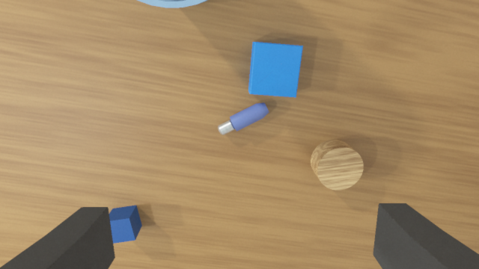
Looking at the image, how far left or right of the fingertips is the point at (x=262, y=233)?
0.022 m to the right
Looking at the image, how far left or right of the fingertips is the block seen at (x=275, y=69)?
0.027 m to the right
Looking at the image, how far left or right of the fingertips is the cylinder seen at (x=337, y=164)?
0.085 m to the right
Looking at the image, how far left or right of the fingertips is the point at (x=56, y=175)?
0.174 m to the left
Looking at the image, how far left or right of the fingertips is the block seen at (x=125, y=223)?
0.106 m to the left
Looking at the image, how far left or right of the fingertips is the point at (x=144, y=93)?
0.086 m to the left
